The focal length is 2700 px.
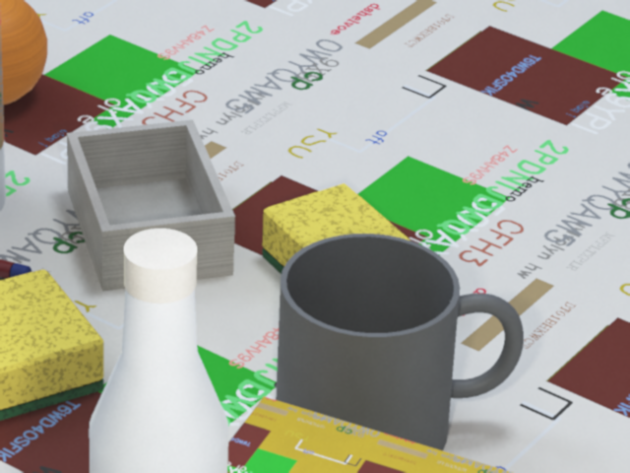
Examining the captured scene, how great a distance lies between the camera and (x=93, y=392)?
1.405 metres

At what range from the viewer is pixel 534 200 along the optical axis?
5.165 feet

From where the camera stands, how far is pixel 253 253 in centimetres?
151.8

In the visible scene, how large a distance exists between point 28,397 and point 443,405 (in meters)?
0.213

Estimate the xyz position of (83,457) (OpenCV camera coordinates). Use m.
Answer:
(-0.117, 0.111, 1.362)

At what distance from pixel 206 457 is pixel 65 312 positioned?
0.282 metres

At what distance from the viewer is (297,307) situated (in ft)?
4.331

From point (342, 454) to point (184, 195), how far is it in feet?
1.121

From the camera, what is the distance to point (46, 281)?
143.1 cm

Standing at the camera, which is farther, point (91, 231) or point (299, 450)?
point (91, 231)

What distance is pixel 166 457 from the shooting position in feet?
3.729

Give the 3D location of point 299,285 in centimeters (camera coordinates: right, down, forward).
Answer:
(-0.8, 2.5, 136.8)

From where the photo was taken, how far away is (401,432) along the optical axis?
134.0cm

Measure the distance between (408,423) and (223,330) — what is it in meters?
0.157

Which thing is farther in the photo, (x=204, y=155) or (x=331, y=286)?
(x=204, y=155)

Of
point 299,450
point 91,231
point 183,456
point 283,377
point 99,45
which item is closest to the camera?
point 183,456

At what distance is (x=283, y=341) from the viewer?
4.397ft
